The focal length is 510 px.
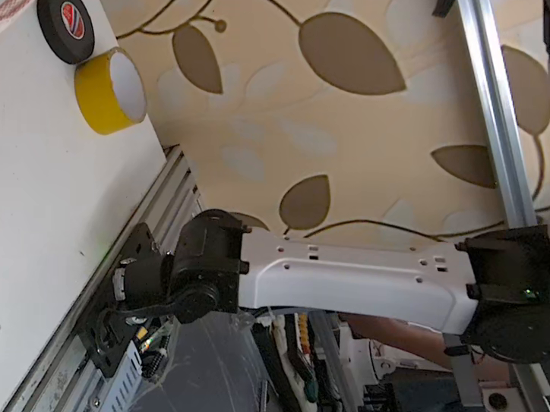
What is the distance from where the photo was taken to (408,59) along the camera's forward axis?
74.5 cm

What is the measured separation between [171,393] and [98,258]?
19.3 centimetres

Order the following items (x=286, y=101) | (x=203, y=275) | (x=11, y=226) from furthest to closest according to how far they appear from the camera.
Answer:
1. (x=286, y=101)
2. (x=203, y=275)
3. (x=11, y=226)

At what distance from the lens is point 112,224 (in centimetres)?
57.7

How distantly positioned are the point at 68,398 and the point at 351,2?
0.566 metres

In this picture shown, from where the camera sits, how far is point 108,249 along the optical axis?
1.831 feet

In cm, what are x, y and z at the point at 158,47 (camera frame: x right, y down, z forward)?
(-17.3, -22.6, 75.8)

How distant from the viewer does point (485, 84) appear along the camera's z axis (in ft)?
2.376

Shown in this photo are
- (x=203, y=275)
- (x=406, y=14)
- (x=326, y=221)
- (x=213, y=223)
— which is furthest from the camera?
(x=326, y=221)

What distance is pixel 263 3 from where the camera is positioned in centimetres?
72.3

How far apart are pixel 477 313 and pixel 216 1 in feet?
1.560

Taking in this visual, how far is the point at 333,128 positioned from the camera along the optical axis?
0.796 metres

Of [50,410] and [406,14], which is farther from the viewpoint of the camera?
[406,14]

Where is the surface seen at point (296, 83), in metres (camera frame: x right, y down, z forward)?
(0.022, -0.162, 0.769)

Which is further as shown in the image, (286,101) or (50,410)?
(286,101)

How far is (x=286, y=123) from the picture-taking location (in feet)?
2.618

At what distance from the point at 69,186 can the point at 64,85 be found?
116 mm

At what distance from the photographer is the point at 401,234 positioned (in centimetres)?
86.0

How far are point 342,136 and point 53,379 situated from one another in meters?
0.525

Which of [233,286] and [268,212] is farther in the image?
[268,212]

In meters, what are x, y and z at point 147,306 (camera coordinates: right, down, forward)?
(-0.129, 0.098, 0.517)

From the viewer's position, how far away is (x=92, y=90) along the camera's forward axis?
55.0 cm

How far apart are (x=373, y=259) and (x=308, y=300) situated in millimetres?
66
